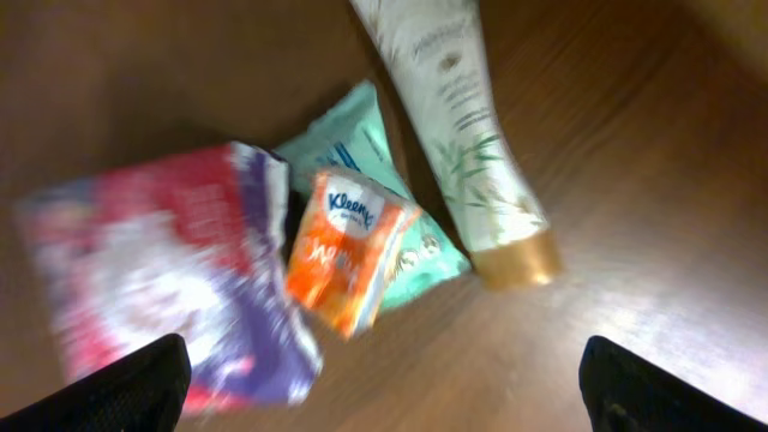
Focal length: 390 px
Distance of the teal packet from the lens?
A) 22 centimetres
B) 13 centimetres
A

In the eye-in-hand camera, how far vertically is the teal packet from the gripper's approach line? A rough figure will do.
2 centimetres up

which way to nudge the arm for the teal packet, left or right
A) left
B) right
A

